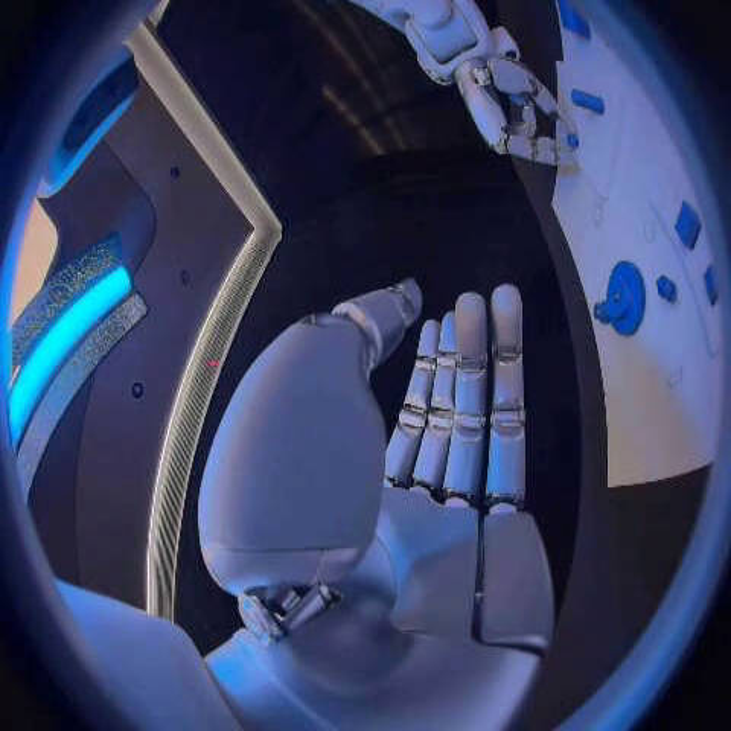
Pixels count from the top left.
<question>Is the spot at (218, 198) more distant from the camera than 90 cm? Return a boolean.</question>
<answer>True</answer>
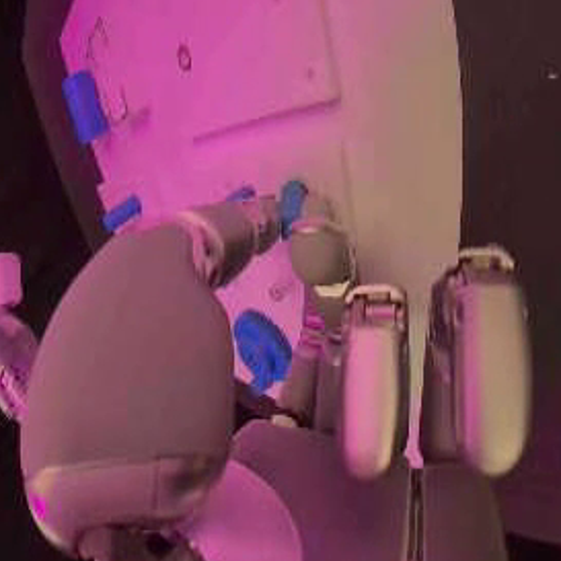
<question>Is the spot at (354, 62) more distant from the camera than 5 cm? Return a boolean.</question>
<answer>True</answer>
